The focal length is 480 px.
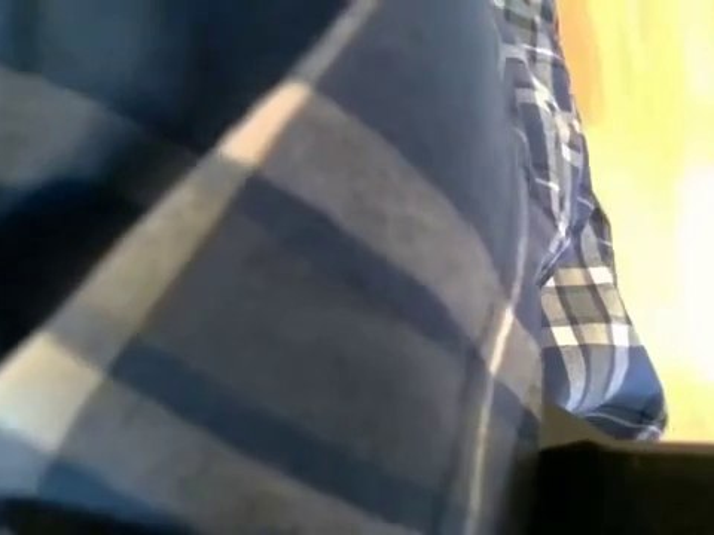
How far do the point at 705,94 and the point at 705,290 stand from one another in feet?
0.56

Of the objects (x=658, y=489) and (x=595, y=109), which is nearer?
(x=658, y=489)

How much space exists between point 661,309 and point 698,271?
52 millimetres

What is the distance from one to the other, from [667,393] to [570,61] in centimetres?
26.0

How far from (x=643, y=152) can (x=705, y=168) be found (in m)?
0.07

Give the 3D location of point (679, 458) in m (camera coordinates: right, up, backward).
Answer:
(0.024, -0.014, -0.035)

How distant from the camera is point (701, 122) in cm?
39.1

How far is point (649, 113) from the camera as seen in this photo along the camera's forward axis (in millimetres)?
376

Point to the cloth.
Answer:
[271, 268]

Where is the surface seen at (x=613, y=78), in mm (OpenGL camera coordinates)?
(202, 149, -370)

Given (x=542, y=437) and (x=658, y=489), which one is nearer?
(x=658, y=489)

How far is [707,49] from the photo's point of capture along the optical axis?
15.85 inches

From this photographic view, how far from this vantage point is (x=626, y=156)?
0.36 meters

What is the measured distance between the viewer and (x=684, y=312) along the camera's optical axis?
0.36 m

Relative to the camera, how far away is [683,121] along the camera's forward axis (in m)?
0.39

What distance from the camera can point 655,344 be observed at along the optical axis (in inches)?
13.73

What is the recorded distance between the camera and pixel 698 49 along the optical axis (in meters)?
0.40

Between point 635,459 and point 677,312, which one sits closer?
point 635,459
